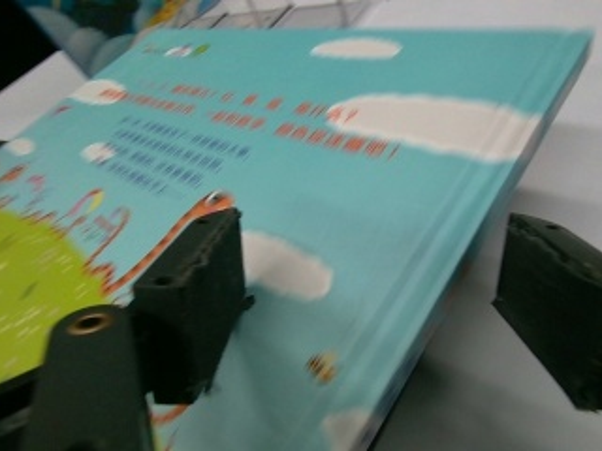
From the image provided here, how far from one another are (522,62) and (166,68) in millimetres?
186

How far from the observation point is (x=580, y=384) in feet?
0.221

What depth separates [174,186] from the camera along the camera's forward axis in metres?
0.158

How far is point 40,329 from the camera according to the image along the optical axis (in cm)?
12.3

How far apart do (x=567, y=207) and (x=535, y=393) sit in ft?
0.242

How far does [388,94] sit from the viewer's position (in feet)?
0.465

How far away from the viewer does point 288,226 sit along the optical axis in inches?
4.31

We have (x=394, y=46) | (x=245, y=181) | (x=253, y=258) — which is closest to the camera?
(x=253, y=258)

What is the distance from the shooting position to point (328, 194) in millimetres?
112

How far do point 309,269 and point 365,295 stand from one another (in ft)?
0.053

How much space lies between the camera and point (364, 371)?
76 mm

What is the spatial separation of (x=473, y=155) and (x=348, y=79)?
0.262 feet

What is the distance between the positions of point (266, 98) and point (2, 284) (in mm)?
121

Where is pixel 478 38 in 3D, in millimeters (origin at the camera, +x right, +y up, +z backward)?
(66, 69, -145)

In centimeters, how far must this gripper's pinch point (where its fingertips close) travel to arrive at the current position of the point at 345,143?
3.7

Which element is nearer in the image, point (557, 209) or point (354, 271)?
point (354, 271)

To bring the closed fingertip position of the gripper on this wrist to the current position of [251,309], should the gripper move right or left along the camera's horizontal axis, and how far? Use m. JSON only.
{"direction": "left", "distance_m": 0.030}

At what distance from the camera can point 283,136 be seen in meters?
0.152

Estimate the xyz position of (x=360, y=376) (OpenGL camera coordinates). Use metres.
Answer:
(0.011, -0.028, -0.076)

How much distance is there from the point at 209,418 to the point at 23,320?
0.267ft

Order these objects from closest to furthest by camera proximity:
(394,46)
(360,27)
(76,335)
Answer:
(76,335), (394,46), (360,27)

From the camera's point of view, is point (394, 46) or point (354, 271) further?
point (394, 46)

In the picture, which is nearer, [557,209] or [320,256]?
[320,256]

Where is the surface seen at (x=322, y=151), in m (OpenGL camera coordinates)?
(0.007, 0.024, -0.132)

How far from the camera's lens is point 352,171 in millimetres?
116

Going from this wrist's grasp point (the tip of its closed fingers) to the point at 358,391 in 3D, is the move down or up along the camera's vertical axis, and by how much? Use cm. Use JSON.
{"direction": "down", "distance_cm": 2.4}

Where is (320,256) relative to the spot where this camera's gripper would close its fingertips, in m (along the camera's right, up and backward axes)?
(-0.014, -0.001, 0.014)
